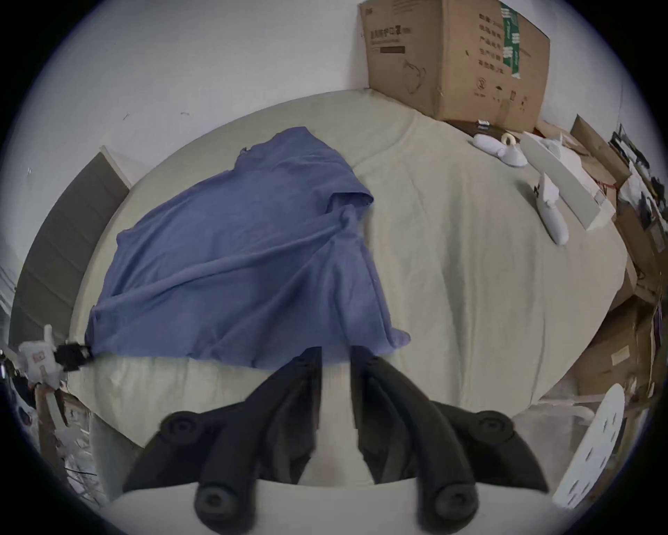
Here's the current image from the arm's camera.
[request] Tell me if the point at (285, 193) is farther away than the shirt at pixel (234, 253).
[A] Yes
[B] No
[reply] A
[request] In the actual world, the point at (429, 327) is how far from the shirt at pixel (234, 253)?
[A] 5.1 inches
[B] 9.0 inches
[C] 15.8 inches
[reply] B
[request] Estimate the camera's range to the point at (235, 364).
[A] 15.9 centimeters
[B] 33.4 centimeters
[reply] A
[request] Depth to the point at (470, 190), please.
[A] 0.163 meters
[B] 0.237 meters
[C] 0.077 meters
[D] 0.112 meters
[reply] B
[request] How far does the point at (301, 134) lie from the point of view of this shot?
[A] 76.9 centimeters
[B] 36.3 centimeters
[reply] B
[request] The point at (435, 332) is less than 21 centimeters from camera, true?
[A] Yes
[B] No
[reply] A
